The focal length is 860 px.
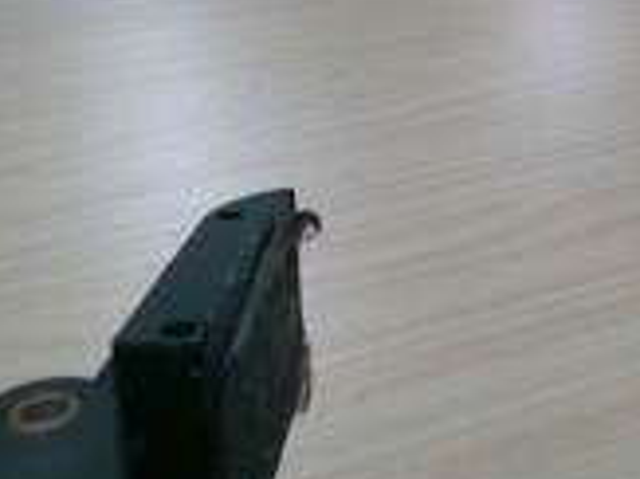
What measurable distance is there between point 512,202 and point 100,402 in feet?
0.676

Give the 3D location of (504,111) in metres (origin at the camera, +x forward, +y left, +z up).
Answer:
(0.316, -0.070, 0.048)

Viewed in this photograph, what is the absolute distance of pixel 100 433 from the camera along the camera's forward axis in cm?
6.8

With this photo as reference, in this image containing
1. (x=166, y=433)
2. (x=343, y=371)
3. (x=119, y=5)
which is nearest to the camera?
(x=166, y=433)

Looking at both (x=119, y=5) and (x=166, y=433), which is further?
(x=119, y=5)

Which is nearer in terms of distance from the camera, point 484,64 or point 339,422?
point 339,422

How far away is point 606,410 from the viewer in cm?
18.5

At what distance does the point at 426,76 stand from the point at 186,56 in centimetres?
11.0

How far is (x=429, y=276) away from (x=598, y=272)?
4.6 centimetres

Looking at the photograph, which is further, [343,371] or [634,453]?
[343,371]

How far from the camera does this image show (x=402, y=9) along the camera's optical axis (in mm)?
421

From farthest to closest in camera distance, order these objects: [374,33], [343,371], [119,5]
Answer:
[119,5] → [374,33] → [343,371]

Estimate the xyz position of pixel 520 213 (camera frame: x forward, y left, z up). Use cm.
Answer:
(25.6, -6.2, 0.8)

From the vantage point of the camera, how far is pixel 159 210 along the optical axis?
0.274 metres

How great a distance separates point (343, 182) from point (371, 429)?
4.35 inches

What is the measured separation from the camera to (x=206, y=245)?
0.300ft

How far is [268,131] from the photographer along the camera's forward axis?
0.317m

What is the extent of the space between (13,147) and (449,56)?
17.7cm

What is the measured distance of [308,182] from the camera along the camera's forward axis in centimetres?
28.3

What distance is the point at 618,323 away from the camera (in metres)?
0.209

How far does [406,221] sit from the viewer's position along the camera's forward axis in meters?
0.258

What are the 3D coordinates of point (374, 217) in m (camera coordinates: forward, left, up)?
(0.261, -0.017, 0.007)

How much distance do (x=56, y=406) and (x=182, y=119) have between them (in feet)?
0.877
